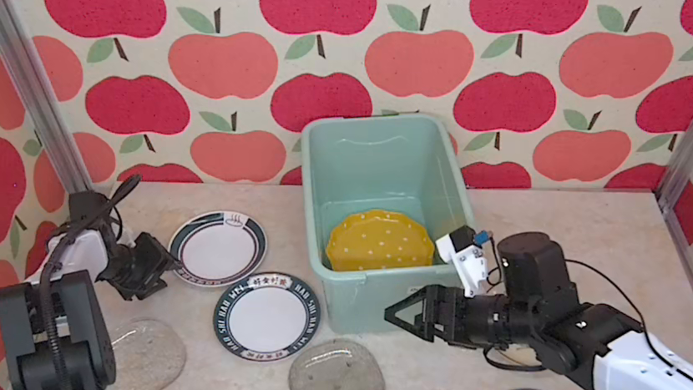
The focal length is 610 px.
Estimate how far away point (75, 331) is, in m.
0.631
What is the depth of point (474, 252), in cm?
75.2
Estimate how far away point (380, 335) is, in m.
1.025
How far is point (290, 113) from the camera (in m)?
1.136
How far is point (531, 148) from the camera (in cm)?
120.4
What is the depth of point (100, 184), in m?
1.269
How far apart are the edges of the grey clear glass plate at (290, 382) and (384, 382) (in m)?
0.149
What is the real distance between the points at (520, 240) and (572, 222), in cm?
57.8
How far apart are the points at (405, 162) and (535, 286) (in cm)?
52.3
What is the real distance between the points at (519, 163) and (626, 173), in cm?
22.4
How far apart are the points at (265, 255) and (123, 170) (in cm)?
37.1
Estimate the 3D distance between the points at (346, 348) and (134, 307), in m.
0.378
